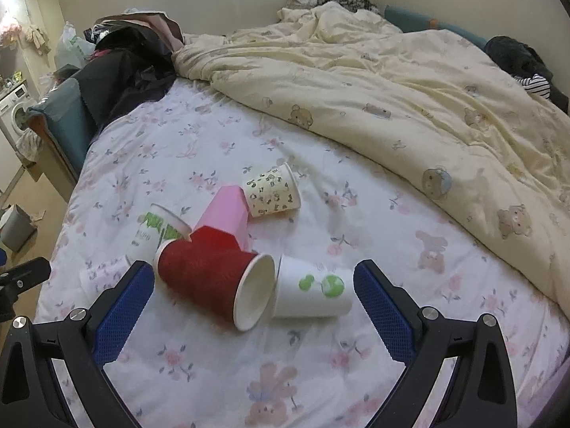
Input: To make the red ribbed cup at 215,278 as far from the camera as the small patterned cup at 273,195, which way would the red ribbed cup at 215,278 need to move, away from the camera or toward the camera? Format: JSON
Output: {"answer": "away from the camera"}
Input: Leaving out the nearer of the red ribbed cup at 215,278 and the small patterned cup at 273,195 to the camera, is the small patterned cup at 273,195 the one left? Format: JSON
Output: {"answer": "yes"}
